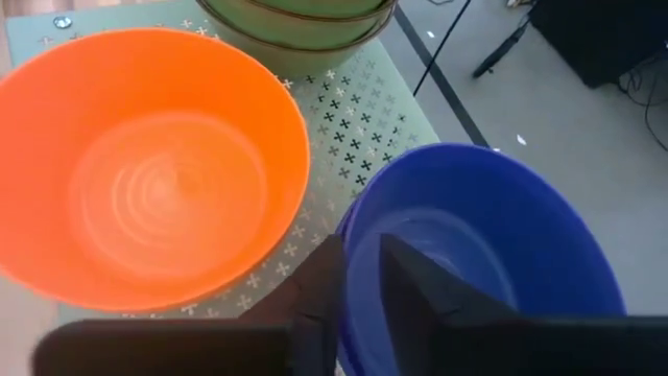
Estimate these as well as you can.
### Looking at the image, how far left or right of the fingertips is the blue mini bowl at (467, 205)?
Right by 2.0 inches.

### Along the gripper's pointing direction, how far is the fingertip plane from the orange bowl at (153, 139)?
Around 3.2 inches.

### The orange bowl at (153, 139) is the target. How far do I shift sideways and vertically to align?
Left by 4.1 inches; up by 0.7 inches.

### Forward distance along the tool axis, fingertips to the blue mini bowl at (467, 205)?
Around 1.9 inches.

